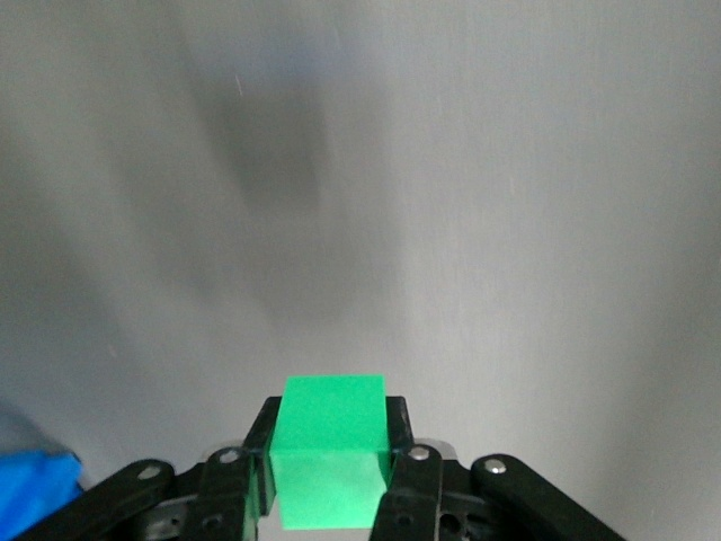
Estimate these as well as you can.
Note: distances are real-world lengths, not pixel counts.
Between point (348,522) and point (247,166), the distance is one hundred fifty-eight millimetres.
In the comparison between point (126,262) and point (348,522), the closer to the camera is point (348,522).
The vector from point (259,99) to point (126,262) has a length of one hundred eighteen millimetres.
Looking through the camera, point (332,488) is about one hundred thirty-one millimetres away.
